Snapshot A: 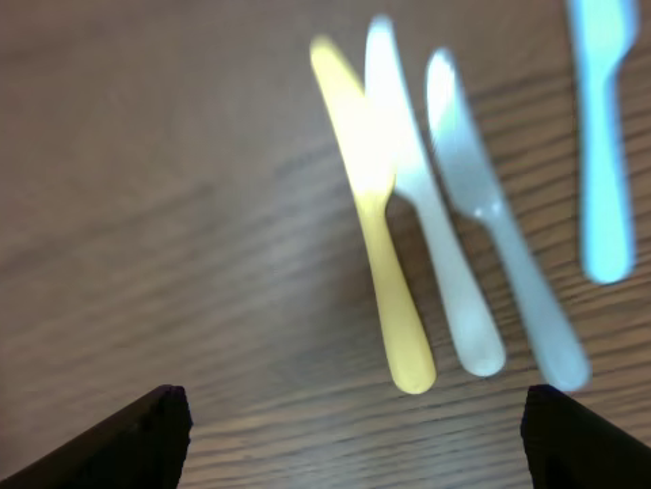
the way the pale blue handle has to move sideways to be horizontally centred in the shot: left.
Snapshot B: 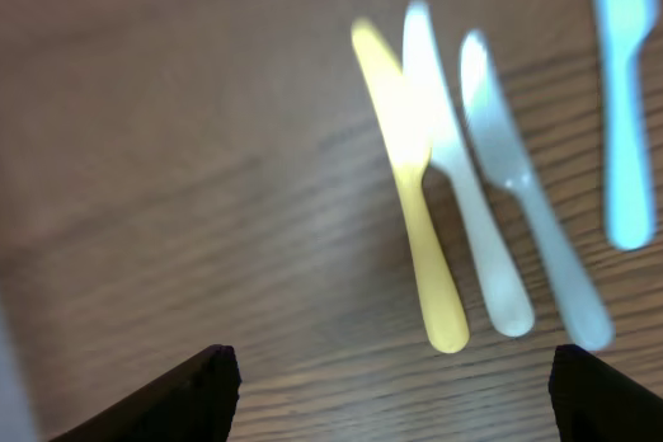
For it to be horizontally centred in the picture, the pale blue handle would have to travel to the left.
